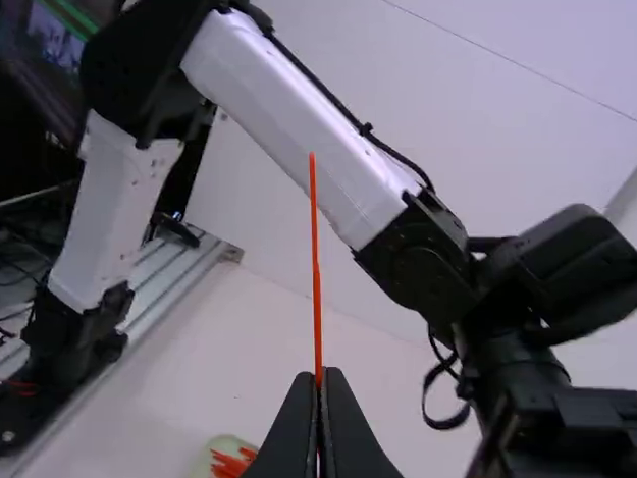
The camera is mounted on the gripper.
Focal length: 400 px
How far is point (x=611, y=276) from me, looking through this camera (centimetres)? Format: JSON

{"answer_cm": 21.8}

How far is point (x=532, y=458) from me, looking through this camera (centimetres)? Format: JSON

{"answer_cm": 18.4}

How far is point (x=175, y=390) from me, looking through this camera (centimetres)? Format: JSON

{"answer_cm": 56.7}

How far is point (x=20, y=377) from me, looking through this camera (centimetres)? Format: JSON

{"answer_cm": 43.7}

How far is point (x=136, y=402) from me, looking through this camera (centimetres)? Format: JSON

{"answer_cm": 52.8}

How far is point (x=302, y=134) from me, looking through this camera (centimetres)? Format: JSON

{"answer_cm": 25.9}

